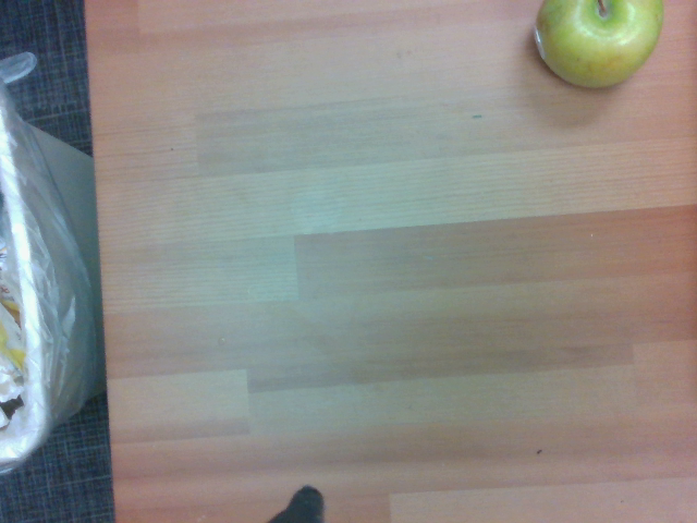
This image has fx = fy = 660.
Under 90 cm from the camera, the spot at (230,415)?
yes

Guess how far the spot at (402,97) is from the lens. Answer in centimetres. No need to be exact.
approx. 41 cm

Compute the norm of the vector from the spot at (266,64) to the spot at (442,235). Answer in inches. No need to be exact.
approx. 6 in

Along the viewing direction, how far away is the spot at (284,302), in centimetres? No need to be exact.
approx. 40 cm

